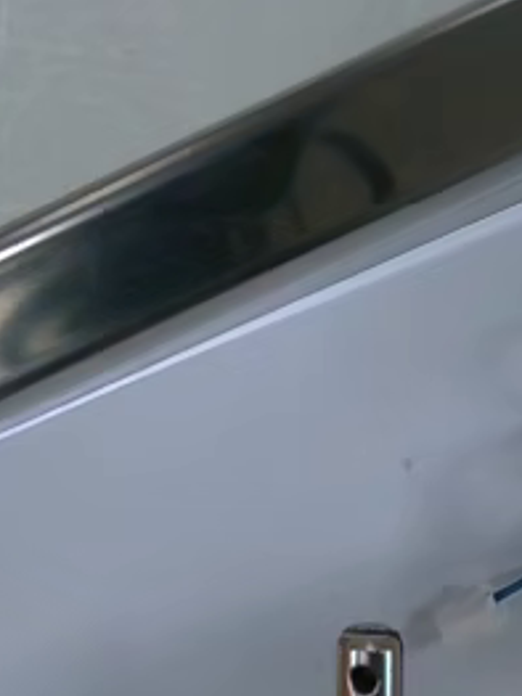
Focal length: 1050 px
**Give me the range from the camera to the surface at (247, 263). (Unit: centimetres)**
9 cm

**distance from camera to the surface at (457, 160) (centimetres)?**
9 cm

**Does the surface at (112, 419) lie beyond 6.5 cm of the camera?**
yes

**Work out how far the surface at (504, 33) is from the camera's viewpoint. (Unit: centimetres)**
9 cm

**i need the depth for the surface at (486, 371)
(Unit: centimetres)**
12 cm

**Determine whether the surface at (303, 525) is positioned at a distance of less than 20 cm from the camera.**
yes

